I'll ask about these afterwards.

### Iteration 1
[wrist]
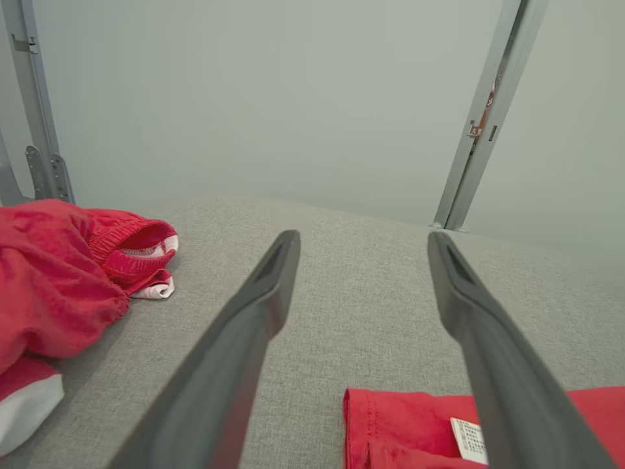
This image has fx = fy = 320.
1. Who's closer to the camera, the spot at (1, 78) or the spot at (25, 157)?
The spot at (1, 78)
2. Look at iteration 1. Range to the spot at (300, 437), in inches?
Approximately 8.1 inches

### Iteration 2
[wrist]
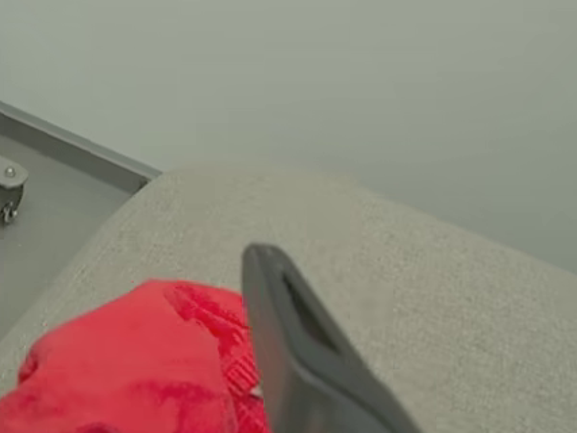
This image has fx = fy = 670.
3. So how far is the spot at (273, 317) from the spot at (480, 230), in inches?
Approximately 30.0 inches
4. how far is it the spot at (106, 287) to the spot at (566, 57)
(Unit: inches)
Approximately 20.1 inches
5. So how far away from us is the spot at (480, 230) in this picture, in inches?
Approximately 32.5 inches

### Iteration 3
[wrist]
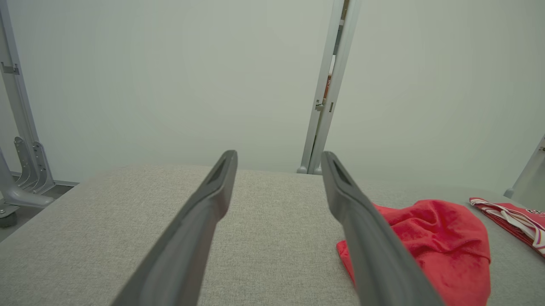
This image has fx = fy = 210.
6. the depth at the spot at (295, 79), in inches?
Approximately 27.5 inches
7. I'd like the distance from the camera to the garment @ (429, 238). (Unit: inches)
Approximately 8.7 inches
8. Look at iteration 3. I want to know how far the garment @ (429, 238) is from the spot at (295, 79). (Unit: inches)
Approximately 23.0 inches
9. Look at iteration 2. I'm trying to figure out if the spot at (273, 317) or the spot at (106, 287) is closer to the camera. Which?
The spot at (273, 317)
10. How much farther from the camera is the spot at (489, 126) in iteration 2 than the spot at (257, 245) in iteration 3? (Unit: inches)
18.7 inches
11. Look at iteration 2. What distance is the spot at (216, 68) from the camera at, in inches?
Approximately 31.9 inches
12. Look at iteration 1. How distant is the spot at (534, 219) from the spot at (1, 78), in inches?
Approximately 50.6 inches
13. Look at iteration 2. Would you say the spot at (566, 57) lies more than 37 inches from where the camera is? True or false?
False
